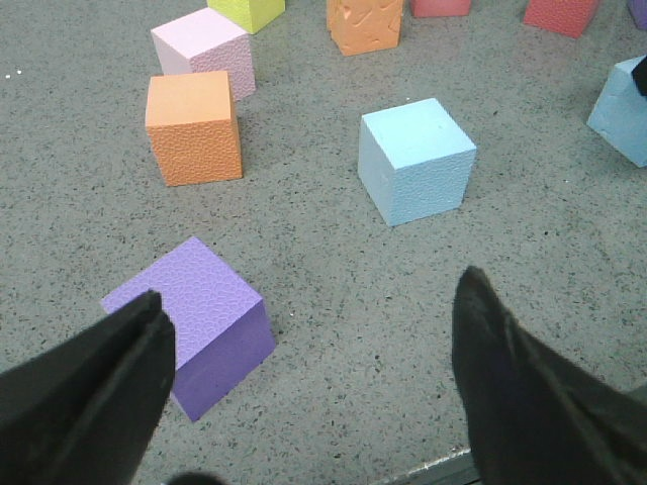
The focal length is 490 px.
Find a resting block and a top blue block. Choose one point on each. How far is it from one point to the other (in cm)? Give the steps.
Resting block: pixel (417, 156), depth ~ 32.2 cm
Top blue block: pixel (409, 130), depth ~ 33.8 cm
Gap in the image plane ~ 1.9 cm
Depth gap = 33.8 - 32.2 = 1.6 cm
Straight-line distance = sqrt(gap in the image plane**2 + depth gap**2) = sqrt(1.9**2 + 1.6**2) = 2.5 cm
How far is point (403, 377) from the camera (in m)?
0.29
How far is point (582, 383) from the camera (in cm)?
7.6
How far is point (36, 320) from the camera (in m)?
0.31
